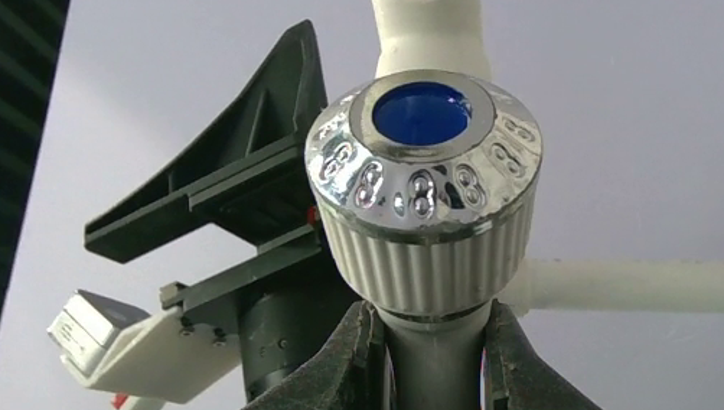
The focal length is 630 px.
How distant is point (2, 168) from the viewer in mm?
2476

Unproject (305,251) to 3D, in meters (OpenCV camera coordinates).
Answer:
(-0.020, 0.018, 0.241)

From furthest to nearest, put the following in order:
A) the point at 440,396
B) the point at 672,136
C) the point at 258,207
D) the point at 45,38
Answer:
the point at 45,38 → the point at 672,136 → the point at 258,207 → the point at 440,396

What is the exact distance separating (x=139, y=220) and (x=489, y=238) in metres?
0.176

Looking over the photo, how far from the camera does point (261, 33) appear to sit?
0.770m

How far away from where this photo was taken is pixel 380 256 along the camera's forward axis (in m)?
0.100

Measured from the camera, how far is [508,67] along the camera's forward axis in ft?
2.207

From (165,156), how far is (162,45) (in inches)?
5.88

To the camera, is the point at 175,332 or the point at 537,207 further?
the point at 537,207

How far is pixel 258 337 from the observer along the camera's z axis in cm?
24.8

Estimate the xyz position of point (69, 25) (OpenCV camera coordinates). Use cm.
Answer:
(-35.5, -22.0, 85.0)

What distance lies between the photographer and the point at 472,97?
0.103 m

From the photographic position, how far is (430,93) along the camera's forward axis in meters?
0.109

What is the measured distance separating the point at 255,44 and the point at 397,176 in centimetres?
70.6

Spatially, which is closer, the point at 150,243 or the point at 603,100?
the point at 150,243

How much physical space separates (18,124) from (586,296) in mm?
2635

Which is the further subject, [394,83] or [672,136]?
[672,136]

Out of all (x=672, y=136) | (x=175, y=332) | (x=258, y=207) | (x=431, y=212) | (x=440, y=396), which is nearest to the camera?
(x=431, y=212)

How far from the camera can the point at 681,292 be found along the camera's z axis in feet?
0.893

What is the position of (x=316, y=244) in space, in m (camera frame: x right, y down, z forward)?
(-0.016, 0.015, 0.240)

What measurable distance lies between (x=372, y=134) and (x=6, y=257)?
2.759 m

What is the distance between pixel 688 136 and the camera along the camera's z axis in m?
0.594

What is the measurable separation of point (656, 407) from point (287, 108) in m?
0.448
